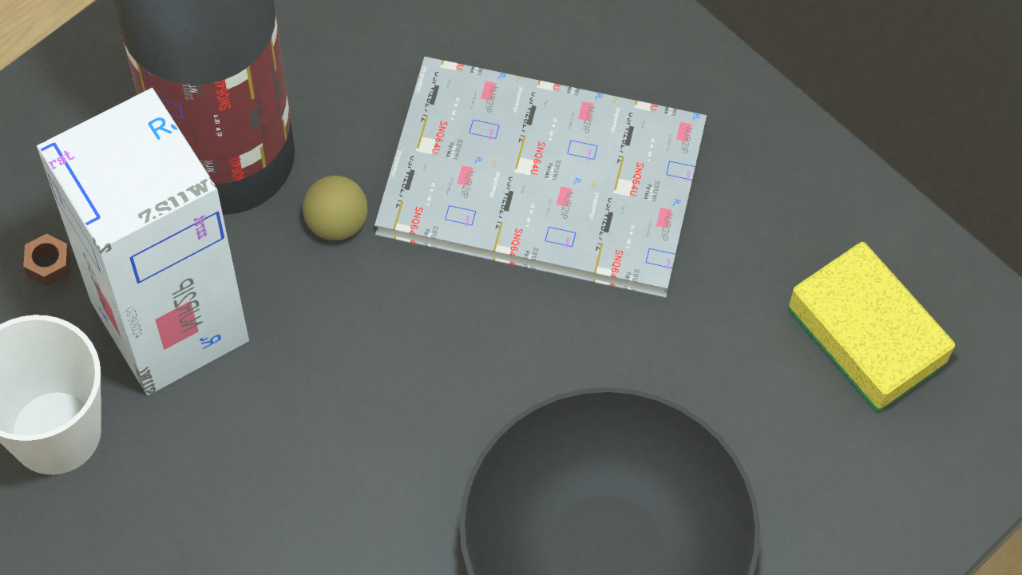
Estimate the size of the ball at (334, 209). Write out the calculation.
True size ≈ 3.9 cm
Edges: (334, 176), (334, 239)
Size in the image = 239 - 176 = 63 px
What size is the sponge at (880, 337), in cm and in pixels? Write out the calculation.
True size ≈ 9.0 cm
Edges: (821, 269), (920, 383)
Size in the image = √((920 - 821)² + (383 - 269)²) = 151 px
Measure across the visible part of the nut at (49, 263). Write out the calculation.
True size ≈ 2.9 cm
Edges: (37, 239), (57, 280)
Size in the image = √((57 - 37)² + (280 - 239)²) = 46 px
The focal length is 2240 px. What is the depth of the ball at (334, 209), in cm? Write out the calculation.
Depth = focal length · true size / size in the image = 2240 · 3.9 / 63 = 138.7 cm
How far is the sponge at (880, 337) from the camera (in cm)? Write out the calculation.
Depth = focal length · true size / size in the image = 2240 · 9.0 / 151 = 133.5 cm
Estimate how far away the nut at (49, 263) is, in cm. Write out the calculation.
Depth = focal length · true size / size in the image = 2240 · 2.9 / 46 = 141.2 cm
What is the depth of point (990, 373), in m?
1.353
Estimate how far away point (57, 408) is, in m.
1.329
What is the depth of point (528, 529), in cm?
129.9
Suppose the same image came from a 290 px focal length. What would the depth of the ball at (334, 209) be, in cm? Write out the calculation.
Depth = focal length · true size / size in the image = 290 · 3.9 / 63 = 18.0 cm
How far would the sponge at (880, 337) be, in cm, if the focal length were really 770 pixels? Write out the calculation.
Depth = focal length · true size / size in the image = 770 · 9.0 / 151 = 45.9 cm
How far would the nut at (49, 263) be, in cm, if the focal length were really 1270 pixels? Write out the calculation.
Depth = focal length · true size / size in the image = 1270 · 2.9 / 46 = 80.1 cm
